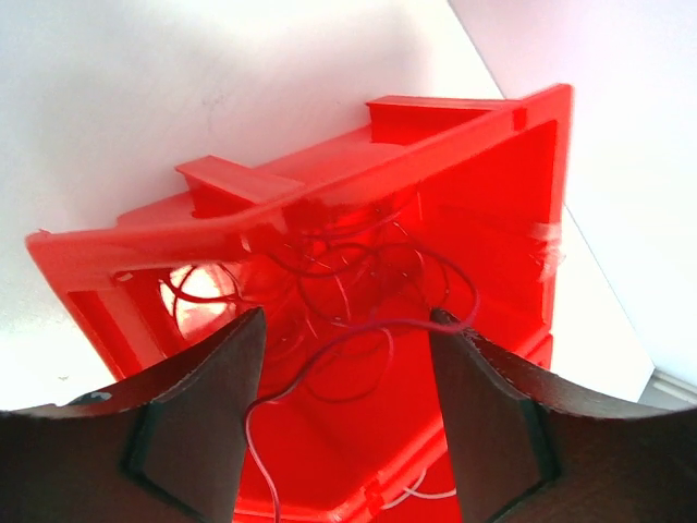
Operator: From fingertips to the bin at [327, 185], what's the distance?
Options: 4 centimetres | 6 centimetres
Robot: 6 centimetres
